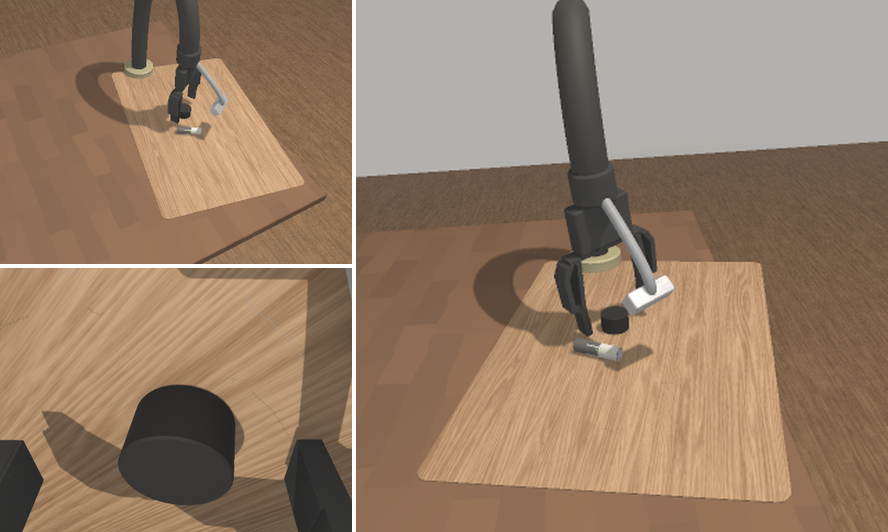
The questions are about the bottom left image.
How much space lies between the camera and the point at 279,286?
0.269 feet

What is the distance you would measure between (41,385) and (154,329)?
5.3 centimetres

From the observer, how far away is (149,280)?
0.286ft

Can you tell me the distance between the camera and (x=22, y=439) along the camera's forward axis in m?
0.15

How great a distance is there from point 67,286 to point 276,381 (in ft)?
0.23

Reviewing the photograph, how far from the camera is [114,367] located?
4.35 inches

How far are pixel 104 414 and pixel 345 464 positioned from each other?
0.331 feet

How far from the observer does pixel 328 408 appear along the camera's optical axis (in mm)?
107

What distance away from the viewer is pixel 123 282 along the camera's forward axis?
8.9 cm

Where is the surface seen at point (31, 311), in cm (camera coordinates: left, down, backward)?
(4.4, -2.7, -10.1)

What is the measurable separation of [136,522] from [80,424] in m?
0.08

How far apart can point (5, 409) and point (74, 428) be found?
1.12 inches

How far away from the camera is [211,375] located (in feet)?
0.35

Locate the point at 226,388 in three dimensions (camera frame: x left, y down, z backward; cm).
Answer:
(-1.8, -0.4, -10.9)

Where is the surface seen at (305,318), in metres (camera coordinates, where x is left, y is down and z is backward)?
(-0.037, -0.023, -0.087)

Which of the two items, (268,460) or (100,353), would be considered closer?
(100,353)

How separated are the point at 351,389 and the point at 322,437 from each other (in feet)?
0.08

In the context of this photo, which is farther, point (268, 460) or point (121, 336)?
point (268, 460)

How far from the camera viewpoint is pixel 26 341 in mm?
109

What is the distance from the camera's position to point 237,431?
0.403 ft
